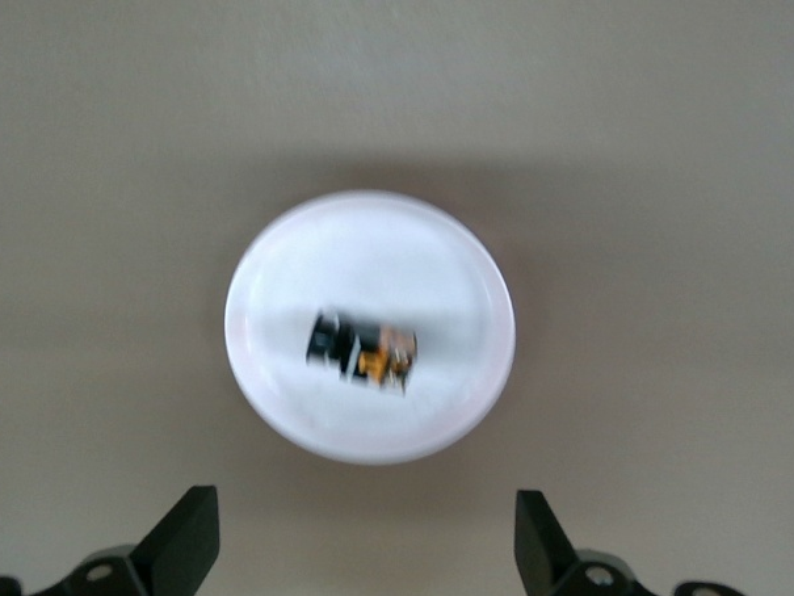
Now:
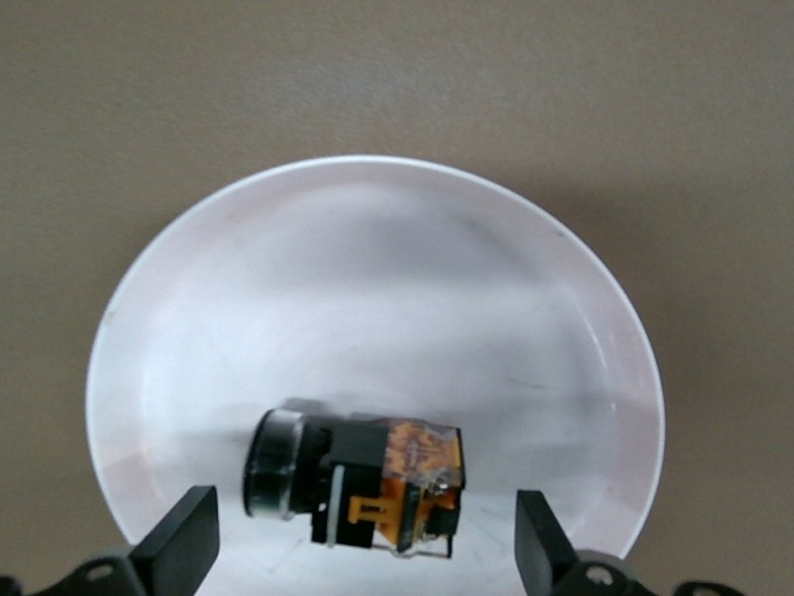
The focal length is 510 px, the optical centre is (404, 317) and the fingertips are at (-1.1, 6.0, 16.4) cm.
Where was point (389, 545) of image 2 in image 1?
[375, 387]
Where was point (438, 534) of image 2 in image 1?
[399, 385]
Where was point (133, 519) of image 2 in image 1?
[235, 354]
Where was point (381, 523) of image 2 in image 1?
[373, 375]
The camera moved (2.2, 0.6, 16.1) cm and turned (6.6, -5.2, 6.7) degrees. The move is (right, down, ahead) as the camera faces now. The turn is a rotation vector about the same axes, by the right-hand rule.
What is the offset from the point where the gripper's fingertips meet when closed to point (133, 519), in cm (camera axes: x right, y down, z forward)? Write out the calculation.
In image 1: (235, 354)
Lens distortion: small
Corrected for the turn = (235, 354) rotated by (-6.6, 5.2, -6.7) degrees = (291, 429)
Parallax in x = 291 - 133 = 158 px
Pixels from centre = 291 - 404 = -113 px
Depth = (focal length * move right - pixels from centre * move ahead) / parallax = (510 * 2.2 - (-113) * 16.1) / 158 = (1122 - (-1819.3)) / 158 = 2941.3 / 158 = 18.6 cm
Right of the camera ≈ -10.0 cm
Down from the camera ≈ 7.5 cm
From the fingertips = (right, down, depth) - fingertips = (-10.0, 7.5, 18.6) - (-1.1, 6.0, 16.4) = (-8.9, 1.5, 2.2) cm
If I closed now, would that point be between the fingertips? no
